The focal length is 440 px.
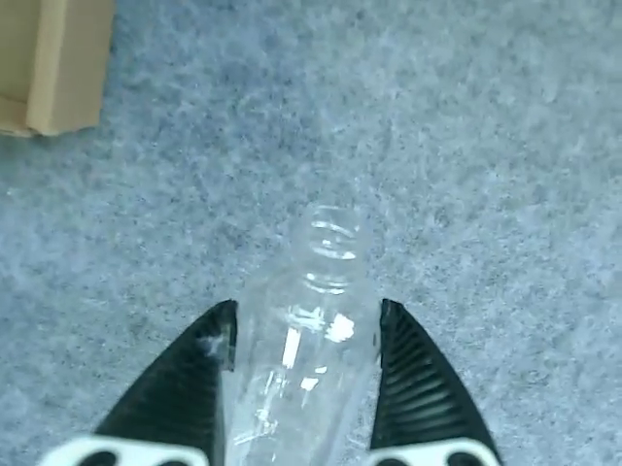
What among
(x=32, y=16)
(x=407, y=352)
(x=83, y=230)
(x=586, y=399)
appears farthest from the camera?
(x=586, y=399)

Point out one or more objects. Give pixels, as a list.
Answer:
- uncapped bottle (313, 360)

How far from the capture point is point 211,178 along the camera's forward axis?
0.539 ft

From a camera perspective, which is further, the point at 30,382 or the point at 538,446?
the point at 538,446

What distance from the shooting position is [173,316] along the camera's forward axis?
18.0 cm

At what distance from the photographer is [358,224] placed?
0.175 m

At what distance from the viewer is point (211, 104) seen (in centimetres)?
15.7

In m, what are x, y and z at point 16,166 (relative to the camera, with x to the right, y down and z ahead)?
(-0.110, -0.024, 0.157)

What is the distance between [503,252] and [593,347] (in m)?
0.069

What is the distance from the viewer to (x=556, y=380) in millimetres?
207

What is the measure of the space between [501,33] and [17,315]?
214 mm

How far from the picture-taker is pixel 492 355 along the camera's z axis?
19.9 cm

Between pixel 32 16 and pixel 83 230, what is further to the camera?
pixel 83 230

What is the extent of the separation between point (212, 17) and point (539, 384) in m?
0.209

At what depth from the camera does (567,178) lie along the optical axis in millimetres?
178

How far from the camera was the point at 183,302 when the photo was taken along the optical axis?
0.179 meters

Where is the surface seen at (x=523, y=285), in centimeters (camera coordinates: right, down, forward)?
(8.7, 2.3, 19.0)

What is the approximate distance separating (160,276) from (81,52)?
85 mm
